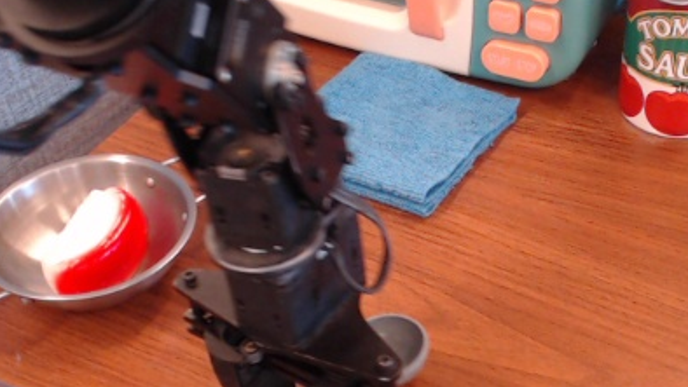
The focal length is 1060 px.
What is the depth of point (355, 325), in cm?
39.3
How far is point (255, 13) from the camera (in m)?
0.294
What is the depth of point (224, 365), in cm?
41.4
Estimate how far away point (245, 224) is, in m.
0.351
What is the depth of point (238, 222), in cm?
35.2
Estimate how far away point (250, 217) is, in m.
0.348
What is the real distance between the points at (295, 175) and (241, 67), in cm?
5.1
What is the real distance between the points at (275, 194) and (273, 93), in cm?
4.0
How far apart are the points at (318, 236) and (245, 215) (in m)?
0.027
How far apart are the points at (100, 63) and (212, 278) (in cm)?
17.7
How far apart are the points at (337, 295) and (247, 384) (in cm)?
5.8
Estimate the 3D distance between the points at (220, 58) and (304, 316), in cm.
12.1
